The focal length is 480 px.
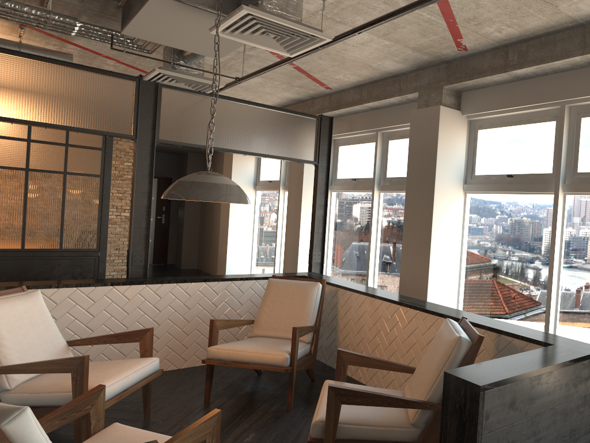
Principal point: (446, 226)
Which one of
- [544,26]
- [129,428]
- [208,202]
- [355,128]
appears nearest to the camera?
[129,428]

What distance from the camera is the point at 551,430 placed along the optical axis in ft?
8.26

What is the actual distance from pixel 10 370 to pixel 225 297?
199cm

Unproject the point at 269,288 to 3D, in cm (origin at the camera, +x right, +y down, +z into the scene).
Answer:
(-162, 56, 437)

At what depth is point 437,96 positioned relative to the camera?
4.90 metres

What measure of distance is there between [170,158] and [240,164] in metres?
3.80

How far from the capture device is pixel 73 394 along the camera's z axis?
107 inches

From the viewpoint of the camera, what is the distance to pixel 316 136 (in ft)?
19.9

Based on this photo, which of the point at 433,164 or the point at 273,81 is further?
the point at 273,81

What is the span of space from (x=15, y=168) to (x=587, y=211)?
570 centimetres

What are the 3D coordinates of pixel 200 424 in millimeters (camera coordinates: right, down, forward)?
(-1035, 833, 2020)

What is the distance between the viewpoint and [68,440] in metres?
3.01

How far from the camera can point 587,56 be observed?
3.72 m

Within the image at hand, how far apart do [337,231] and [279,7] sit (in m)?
4.18

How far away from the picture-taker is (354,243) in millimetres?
6685

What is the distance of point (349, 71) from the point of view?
5.30 m

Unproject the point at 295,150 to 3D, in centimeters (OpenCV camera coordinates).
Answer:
(-186, -93, 588)

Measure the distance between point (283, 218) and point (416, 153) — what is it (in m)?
4.18

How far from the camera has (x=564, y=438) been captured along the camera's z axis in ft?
8.60

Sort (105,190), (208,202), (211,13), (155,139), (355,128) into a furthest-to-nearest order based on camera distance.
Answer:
(208,202)
(355,128)
(105,190)
(155,139)
(211,13)

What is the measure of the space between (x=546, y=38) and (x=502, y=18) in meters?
0.50

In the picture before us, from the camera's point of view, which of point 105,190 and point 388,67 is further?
point 105,190

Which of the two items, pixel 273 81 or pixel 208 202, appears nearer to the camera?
pixel 273 81
